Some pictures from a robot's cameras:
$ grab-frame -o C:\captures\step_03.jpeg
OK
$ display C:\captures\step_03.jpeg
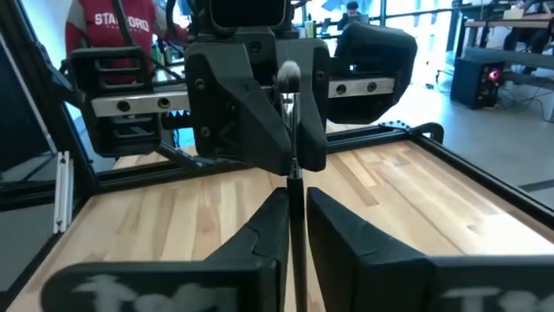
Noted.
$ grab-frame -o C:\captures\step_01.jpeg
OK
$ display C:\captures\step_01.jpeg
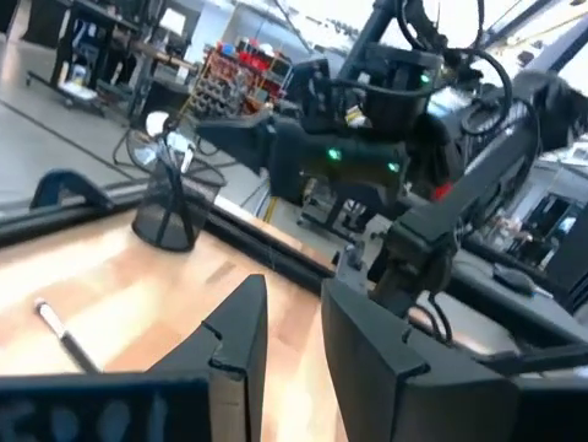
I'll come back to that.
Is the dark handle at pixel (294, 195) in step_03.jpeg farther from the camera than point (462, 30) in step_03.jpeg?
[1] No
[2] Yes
[1] No
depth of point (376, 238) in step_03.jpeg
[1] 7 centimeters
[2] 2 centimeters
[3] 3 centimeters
[1] 7 centimeters
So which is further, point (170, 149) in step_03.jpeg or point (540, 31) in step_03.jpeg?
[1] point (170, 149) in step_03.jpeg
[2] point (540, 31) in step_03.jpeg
[2] point (540, 31) in step_03.jpeg
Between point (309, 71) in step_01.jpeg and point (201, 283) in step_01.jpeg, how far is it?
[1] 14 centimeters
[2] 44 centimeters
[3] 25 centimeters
[3] 25 centimeters
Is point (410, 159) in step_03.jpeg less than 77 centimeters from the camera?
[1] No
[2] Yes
[2] Yes
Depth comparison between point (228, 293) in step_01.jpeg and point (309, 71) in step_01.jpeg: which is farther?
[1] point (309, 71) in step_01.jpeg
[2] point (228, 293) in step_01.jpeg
[2] point (228, 293) in step_01.jpeg
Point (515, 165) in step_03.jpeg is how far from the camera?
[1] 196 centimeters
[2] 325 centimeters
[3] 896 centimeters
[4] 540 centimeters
[1] 196 centimeters
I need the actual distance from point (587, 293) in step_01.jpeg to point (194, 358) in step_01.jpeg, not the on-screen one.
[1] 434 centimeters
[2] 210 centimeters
[1] 434 centimeters
